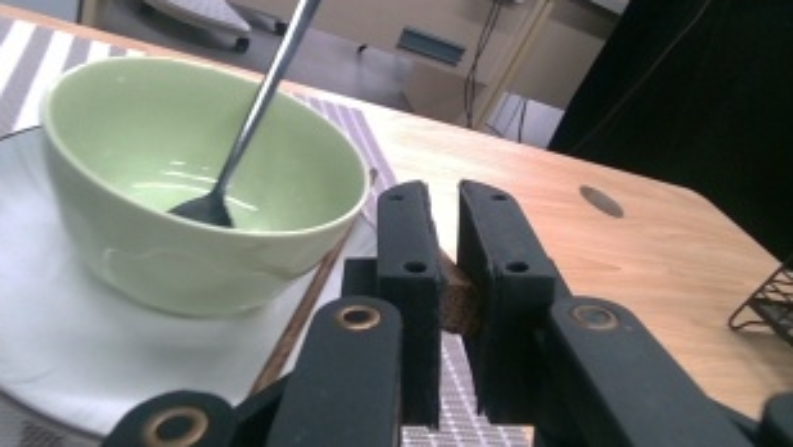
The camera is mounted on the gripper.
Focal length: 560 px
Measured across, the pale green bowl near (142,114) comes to 9.7 cm.
